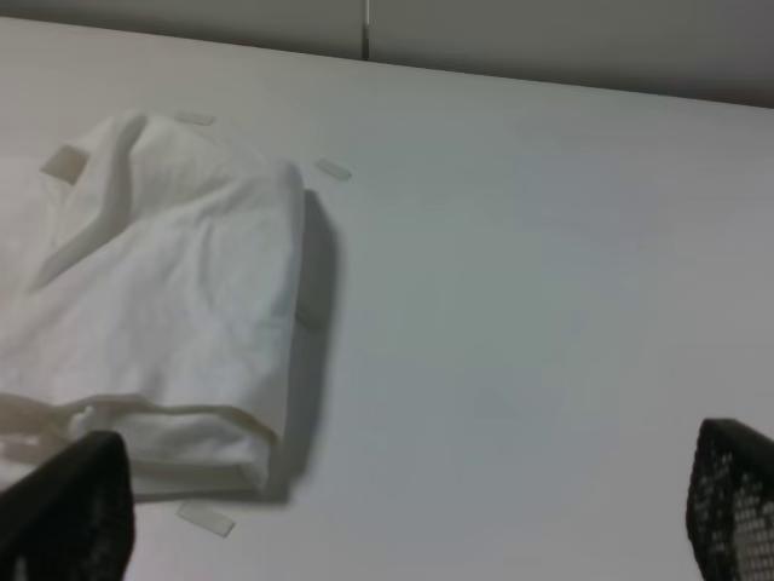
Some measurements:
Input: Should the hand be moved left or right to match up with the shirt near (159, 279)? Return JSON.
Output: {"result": "left"}
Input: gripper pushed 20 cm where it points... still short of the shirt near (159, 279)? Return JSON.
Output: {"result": true}
